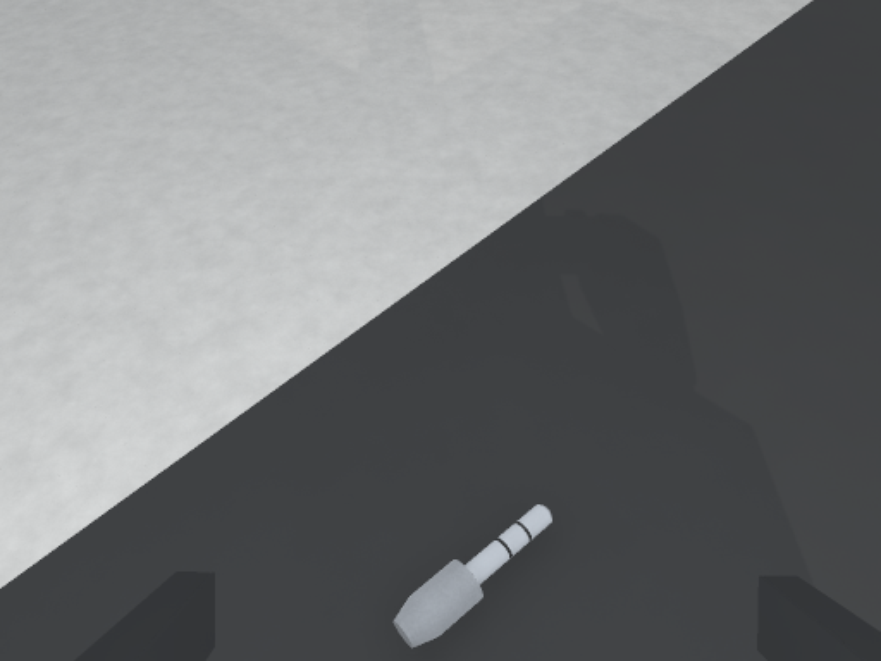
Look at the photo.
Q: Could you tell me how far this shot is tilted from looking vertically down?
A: 42 degrees
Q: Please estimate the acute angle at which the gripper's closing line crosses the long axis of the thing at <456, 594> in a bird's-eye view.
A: 40 degrees
